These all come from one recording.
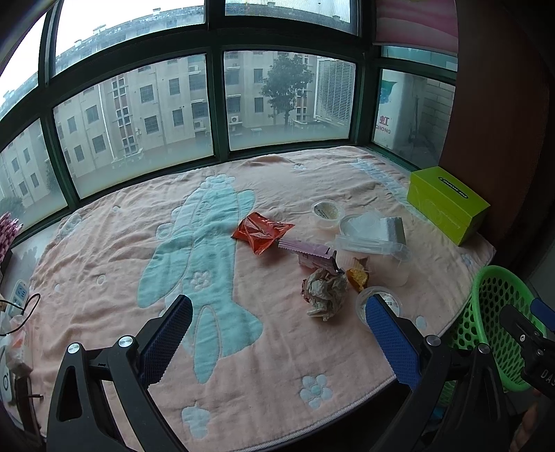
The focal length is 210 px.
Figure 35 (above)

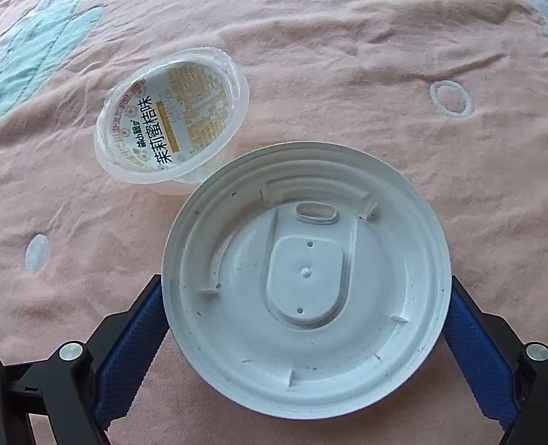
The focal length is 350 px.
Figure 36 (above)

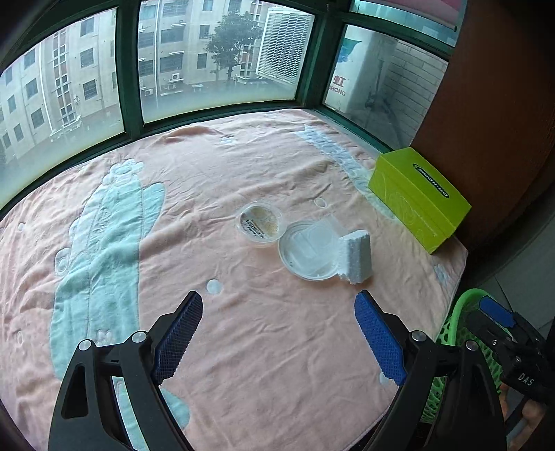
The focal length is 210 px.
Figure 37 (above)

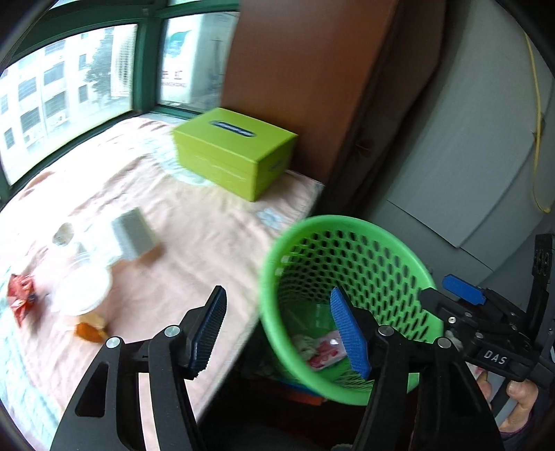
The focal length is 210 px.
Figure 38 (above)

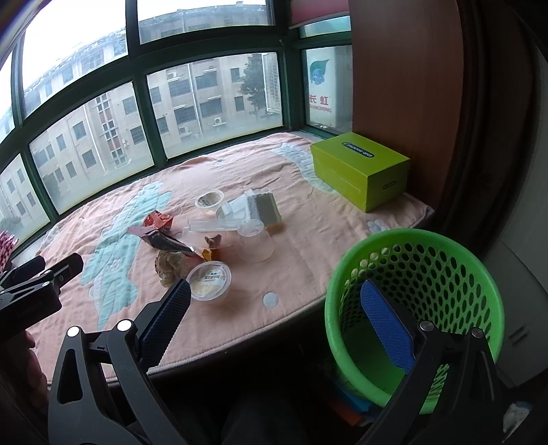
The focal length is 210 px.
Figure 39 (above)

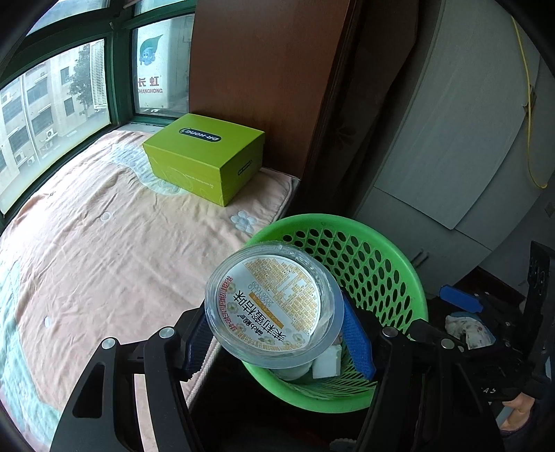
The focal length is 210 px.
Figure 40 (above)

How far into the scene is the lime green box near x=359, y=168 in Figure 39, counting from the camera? about 37.4 centimetres
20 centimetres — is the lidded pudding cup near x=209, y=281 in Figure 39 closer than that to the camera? no
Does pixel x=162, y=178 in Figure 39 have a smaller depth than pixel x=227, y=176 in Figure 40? no
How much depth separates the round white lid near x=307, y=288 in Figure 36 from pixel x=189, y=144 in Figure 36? about 2.6 centimetres
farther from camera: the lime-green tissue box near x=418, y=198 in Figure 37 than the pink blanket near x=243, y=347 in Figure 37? yes
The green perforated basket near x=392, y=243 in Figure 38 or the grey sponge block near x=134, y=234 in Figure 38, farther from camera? the green perforated basket
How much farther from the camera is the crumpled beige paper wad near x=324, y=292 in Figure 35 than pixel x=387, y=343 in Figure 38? 18.4 centimetres
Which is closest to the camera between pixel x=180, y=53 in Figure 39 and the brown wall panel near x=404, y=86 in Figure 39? the brown wall panel near x=404, y=86 in Figure 39
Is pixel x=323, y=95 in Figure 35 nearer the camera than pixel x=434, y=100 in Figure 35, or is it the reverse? pixel x=323, y=95 in Figure 35
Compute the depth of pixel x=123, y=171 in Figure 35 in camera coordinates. about 58.7 centimetres
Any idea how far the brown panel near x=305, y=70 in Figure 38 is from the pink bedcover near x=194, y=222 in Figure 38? about 34.5 centimetres
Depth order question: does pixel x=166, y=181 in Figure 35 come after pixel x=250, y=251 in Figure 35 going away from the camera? yes
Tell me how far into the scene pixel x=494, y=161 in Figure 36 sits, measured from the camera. about 13.7 centimetres
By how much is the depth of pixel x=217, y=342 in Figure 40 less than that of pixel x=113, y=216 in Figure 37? 6.0 centimetres
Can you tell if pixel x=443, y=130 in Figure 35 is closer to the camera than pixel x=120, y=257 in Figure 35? no
